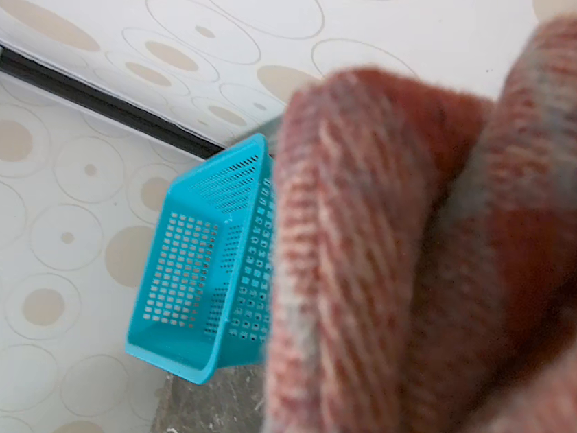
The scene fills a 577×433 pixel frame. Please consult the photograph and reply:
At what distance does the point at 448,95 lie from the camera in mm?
63

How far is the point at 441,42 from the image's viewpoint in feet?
0.992

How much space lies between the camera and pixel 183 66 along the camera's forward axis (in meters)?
0.563

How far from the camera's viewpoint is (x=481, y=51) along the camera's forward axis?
0.952 feet

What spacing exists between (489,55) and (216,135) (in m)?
0.610

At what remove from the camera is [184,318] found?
30.90 inches

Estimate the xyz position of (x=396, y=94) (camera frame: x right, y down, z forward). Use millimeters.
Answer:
(15, -15, 61)

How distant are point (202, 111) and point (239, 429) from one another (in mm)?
422

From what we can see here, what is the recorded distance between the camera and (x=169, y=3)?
1.372 feet

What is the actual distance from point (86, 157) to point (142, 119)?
10.8cm

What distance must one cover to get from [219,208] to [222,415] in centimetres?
30.6

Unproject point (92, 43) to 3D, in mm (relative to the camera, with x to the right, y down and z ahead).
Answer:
(-226, -191, 607)

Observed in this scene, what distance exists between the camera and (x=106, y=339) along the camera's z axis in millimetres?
873

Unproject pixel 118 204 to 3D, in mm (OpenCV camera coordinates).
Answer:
(-287, -16, 869)

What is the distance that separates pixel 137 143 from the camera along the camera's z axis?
0.877 metres

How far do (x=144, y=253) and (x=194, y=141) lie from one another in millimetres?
212

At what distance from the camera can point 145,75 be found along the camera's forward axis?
0.654 m

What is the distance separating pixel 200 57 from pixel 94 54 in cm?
20.2
